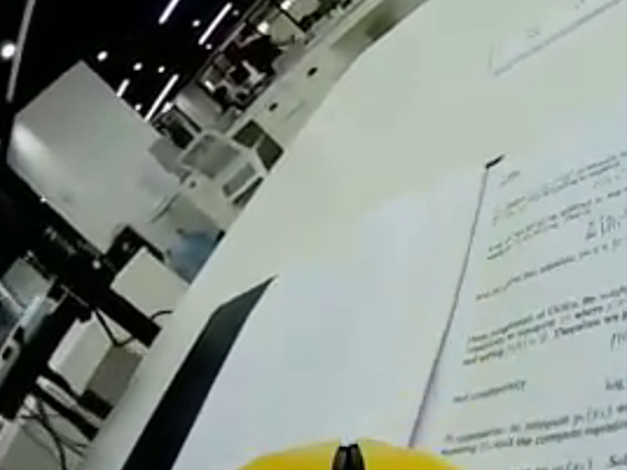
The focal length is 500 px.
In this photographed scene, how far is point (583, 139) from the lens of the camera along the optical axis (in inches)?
6.76

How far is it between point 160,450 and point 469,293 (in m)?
0.249

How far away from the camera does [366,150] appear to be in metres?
0.441

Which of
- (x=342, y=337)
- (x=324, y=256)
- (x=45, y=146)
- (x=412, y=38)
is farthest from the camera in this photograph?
(x=45, y=146)

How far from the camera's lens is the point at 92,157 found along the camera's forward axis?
13.835ft

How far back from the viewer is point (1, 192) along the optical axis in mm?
512

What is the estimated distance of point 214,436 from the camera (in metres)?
0.257

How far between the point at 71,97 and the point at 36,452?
157.25 inches

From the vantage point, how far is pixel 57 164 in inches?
160.40

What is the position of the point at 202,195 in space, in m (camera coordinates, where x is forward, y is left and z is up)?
(3.533, 0.808, 0.288)

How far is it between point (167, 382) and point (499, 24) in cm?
44.2

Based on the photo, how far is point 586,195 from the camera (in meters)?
0.149

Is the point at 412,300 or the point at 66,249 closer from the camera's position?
the point at 412,300

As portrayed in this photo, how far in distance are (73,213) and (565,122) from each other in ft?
15.734

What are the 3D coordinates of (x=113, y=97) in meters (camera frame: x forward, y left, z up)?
(4.586, 2.031, 1.385)

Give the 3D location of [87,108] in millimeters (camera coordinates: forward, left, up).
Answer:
(4405, 2229, 1233)

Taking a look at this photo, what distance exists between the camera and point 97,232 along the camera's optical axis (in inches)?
171.36

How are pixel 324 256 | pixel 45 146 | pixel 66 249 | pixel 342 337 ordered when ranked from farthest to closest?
pixel 45 146 → pixel 66 249 → pixel 324 256 → pixel 342 337

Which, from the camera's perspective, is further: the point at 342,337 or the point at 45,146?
the point at 45,146

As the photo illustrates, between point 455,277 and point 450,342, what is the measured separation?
3.3cm

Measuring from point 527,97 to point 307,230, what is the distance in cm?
20.6

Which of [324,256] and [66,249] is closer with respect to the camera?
[324,256]

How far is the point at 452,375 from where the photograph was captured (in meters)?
0.145
